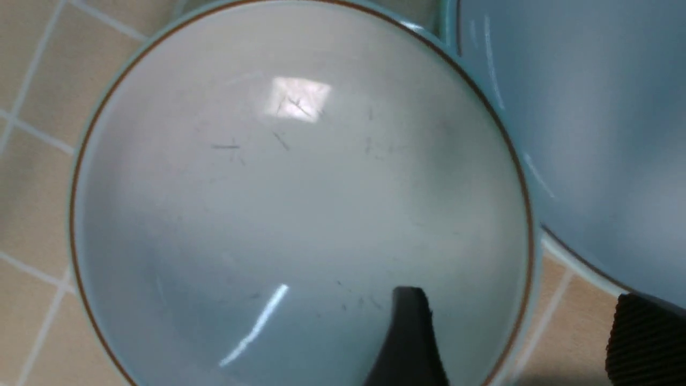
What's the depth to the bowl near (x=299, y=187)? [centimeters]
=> 16.2cm
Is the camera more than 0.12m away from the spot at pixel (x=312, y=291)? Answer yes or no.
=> yes
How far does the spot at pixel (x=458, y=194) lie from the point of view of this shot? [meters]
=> 0.155m
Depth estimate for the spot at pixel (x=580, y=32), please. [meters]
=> 0.145m
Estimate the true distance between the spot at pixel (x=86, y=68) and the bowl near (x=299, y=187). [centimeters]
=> 8.5cm
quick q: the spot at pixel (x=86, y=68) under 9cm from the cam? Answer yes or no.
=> no
